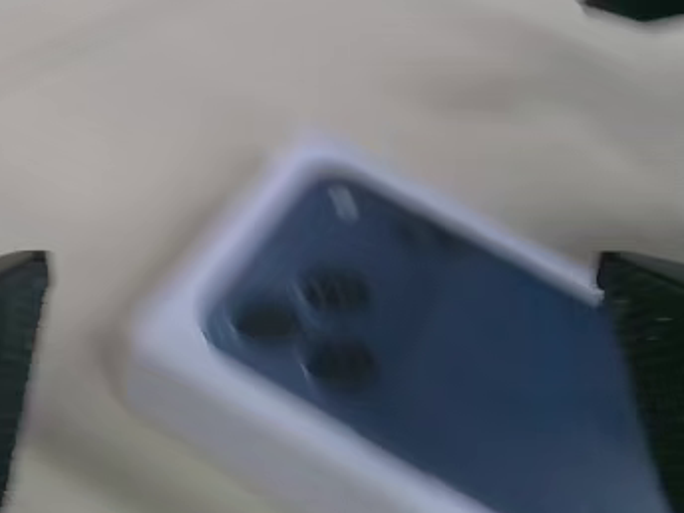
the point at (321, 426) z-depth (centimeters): 15.7
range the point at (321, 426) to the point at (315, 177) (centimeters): 7.3
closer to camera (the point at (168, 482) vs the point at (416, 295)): point at (168, 482)
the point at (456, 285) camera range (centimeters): 19.6
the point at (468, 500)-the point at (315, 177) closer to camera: point at (468, 500)
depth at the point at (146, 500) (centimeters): 15.8
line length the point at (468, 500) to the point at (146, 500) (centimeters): 6.4
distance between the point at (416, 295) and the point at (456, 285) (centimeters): 1.2
